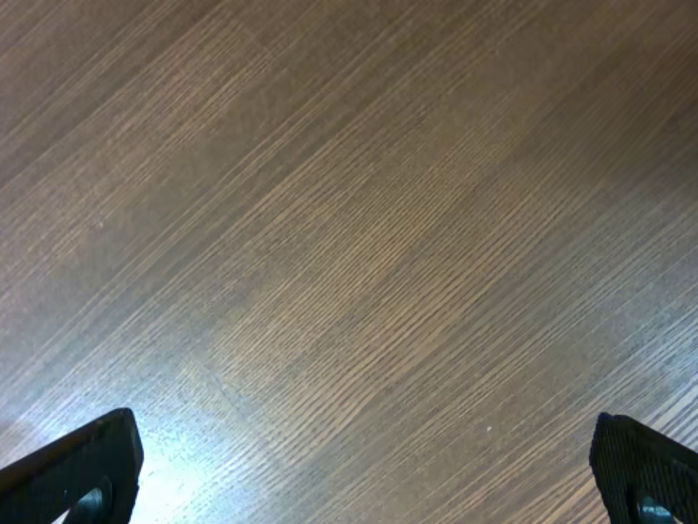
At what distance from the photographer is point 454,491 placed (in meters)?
0.281

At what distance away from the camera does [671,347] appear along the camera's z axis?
26.4 centimetres

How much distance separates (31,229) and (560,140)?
349mm

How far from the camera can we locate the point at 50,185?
1.074 feet

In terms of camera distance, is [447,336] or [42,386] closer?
[447,336]

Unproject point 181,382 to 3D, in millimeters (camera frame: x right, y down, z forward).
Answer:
(-107, 77, 309)

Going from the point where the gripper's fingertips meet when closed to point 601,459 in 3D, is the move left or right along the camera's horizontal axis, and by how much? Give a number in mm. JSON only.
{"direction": "right", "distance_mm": 44}

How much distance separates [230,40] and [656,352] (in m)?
0.329

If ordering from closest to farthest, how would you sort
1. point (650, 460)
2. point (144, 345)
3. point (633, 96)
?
1. point (650, 460)
2. point (633, 96)
3. point (144, 345)

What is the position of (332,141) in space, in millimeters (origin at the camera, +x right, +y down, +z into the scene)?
(-10, -76, 299)

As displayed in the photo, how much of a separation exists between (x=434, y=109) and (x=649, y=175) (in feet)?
0.443

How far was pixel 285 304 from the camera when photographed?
30.0 centimetres

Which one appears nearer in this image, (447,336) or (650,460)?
(650,460)

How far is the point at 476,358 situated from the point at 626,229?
0.388 feet

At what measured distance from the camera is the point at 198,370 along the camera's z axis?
0.307 metres

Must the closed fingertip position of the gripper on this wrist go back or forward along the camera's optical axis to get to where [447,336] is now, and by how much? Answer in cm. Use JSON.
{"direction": "forward", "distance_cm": 19.0}

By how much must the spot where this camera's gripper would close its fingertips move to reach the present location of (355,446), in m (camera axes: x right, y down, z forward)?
(-0.001, 0.079, 0.196)

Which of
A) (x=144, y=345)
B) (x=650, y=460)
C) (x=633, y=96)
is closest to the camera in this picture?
(x=650, y=460)

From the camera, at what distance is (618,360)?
0.268m

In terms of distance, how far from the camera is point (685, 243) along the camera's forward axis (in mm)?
265

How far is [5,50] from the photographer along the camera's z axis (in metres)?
0.335

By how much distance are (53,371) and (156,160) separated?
15.5 centimetres

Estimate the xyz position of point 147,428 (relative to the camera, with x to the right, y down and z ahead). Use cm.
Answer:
(-12.9, 10.7, 31.1)

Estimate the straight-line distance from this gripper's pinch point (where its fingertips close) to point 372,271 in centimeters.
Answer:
20.0

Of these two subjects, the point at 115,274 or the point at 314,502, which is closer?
the point at 314,502

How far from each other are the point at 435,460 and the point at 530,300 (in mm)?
112

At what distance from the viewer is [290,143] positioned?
303 millimetres
